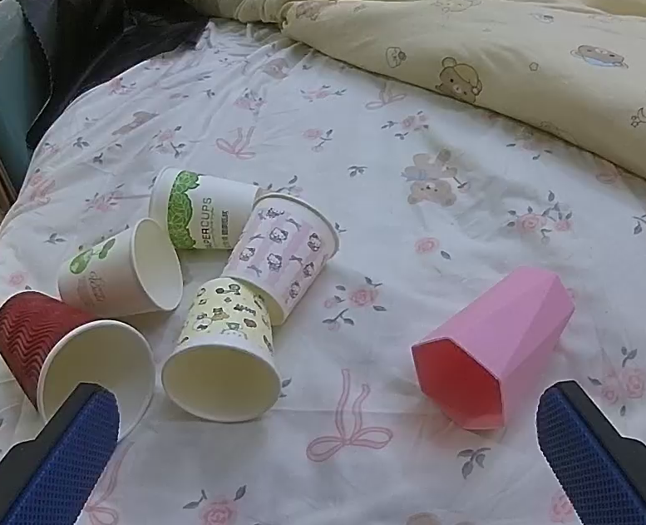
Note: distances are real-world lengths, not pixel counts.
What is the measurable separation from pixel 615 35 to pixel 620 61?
0.273 ft

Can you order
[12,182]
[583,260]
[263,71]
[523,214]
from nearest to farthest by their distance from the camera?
[583,260] → [523,214] → [12,182] → [263,71]

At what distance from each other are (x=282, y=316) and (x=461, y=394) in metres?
0.127

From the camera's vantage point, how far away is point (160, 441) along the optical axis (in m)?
0.301

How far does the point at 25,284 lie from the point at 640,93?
575 millimetres

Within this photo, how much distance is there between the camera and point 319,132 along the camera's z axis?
544 millimetres

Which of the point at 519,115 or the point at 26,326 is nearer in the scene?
the point at 26,326

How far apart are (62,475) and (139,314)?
30.4 cm

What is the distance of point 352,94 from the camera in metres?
0.595

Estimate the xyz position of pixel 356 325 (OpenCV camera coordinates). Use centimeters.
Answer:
(2.3, 4.3, 34.9)

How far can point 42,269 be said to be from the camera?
1.408 feet

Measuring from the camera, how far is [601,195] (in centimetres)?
37.9

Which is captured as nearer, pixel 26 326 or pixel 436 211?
pixel 26 326

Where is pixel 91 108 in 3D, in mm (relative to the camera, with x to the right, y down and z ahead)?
(-329, -214, 648)

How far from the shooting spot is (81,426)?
98 mm

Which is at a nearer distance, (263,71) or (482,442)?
(482,442)

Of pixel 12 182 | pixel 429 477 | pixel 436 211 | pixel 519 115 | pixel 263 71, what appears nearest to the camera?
pixel 429 477

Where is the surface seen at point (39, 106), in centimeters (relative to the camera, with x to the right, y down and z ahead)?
(-40.3, -21.7, 62.2)

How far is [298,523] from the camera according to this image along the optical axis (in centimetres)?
25.4

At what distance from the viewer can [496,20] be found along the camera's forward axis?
0.503 m

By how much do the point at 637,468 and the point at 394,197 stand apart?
1.255ft

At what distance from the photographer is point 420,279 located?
370mm

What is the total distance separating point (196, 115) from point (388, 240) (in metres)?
0.327
